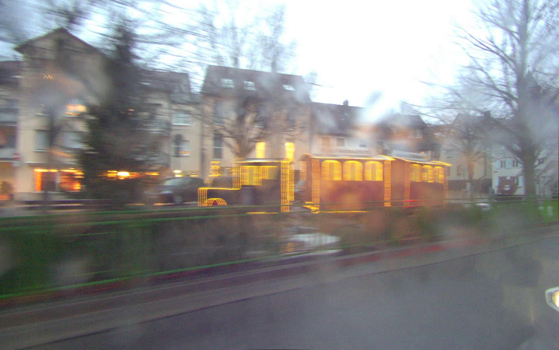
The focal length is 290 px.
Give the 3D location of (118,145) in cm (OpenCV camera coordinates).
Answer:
(-611, -113, 1075)

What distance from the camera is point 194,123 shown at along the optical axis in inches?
1047

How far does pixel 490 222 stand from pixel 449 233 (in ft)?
6.21

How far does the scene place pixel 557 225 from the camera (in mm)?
9254

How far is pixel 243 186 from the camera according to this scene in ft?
29.6

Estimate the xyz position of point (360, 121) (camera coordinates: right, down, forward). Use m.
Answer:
(8.62, -5.83, 31.29)

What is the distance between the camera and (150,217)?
3862mm

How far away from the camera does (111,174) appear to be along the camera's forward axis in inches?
457

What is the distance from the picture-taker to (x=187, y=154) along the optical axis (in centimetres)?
2649

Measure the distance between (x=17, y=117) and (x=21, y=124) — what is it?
0.56m

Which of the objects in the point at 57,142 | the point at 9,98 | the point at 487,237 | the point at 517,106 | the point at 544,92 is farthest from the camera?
the point at 9,98

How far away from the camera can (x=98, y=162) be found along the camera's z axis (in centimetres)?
1019

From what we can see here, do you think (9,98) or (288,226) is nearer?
(288,226)

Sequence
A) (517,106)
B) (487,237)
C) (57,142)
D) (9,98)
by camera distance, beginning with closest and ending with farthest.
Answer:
(57,142) → (487,237) → (517,106) → (9,98)

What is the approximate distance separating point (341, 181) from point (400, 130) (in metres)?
14.7

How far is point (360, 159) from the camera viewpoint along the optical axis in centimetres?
1058

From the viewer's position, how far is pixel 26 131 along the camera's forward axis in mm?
22212

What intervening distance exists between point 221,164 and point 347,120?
14232 mm

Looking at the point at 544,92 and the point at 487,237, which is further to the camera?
the point at 544,92

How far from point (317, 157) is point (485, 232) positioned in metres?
5.29

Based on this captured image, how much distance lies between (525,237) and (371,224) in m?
4.45

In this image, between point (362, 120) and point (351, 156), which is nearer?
point (351, 156)

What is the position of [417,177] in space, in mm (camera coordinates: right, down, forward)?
(5628, 17, 11895)
